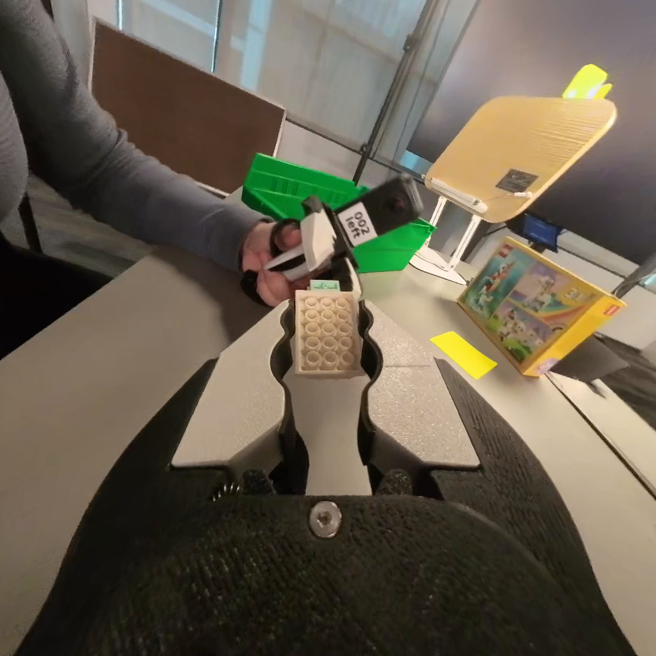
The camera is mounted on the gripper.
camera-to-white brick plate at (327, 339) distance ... 0.13 metres
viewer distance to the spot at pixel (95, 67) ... 2.18 metres
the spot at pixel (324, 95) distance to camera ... 2.42 metres
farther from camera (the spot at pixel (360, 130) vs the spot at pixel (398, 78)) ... the spot at pixel (360, 130)
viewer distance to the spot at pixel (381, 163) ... 2.70 metres
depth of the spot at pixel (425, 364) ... 0.09 metres
